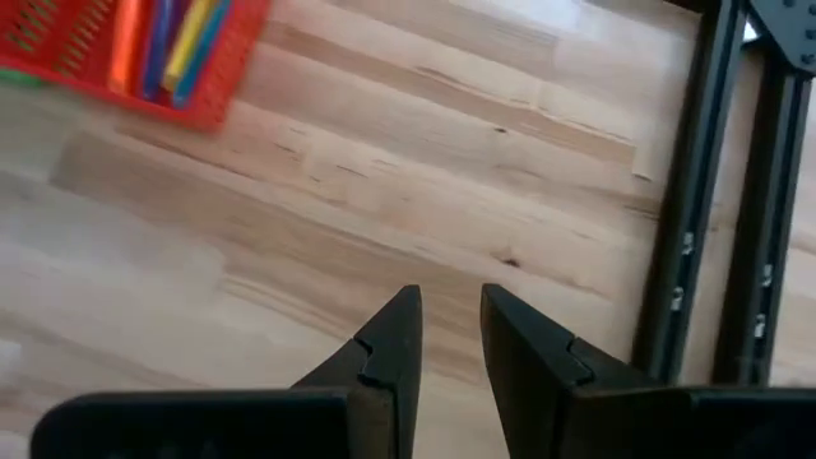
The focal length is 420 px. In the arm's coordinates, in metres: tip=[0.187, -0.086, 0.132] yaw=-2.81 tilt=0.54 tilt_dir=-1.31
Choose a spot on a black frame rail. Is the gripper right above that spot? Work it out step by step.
Black frame rail: pixel (757, 233)
Going straight down, the gripper lands at: (423, 304)
Offset right in the picture ≈ 0.218 m
Offset up in the picture ≈ 0.046 m
Picture right, in the arm's axes = (cos(yaw), sin(yaw)) = (cos(-2.81), sin(-2.81)) = (-0.946, -0.326)
Picture up, in the arm's axes = (-sin(yaw), cos(yaw)) = (0.326, -0.946)
Move = offset right × picture right + offset up × picture up = 0.218 × (-0.946, -0.326) + 0.046 × (0.326, -0.946) = (-0.191, -0.115) m
Target = tip + move = (0.187, -0.086) + (-0.191, -0.115) = (-0.004, -0.201) m
Distance to move = √((-0.191)² + (-0.115)²) = 0.223 m
Lined up (within 0.02 m)? 0.223 ≥ 0.02, so no
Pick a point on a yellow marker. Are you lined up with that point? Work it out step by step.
Yellow marker: pixel (176, 70)
Going straight down, the gripper lands at: (423, 304)
Offset right in the picture ≈ -0.155 m
Offset up in the picture ≈ 0.141 m
Picture right, in the arm's axes = (cos(yaw), sin(yaw)) = (cos(-2.81), sin(-2.81)) = (-0.946, -0.326)
Picture up, in the arm's axes = (-sin(yaw), cos(yaw)) = (0.326, -0.946)
Move = offset right × picture right + offset up × picture up = -0.155 × (-0.946, -0.326) + 0.141 × (0.326, -0.946) = (0.193, -0.083) m
Target = tip + move = (0.187, -0.086) + (0.193, -0.083) = (0.380, -0.169) m
Distance to move = √(0.193² + (-0.083)²) = 0.210 m
Lined up (within 0.02 m)? 0.210 ≥ 0.02, so no
